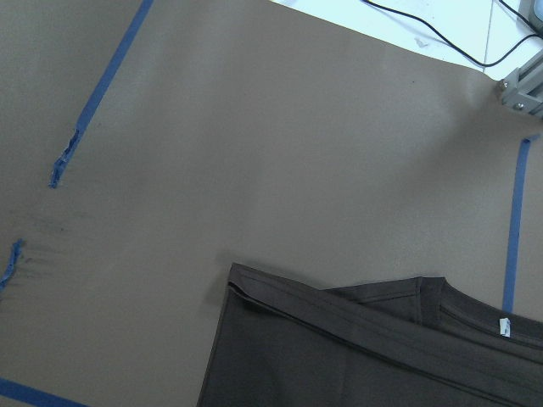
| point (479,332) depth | 33.3 cm |
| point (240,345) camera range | 30.3 cm |
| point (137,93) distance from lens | 35.6 cm |
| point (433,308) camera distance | 33.3 cm |
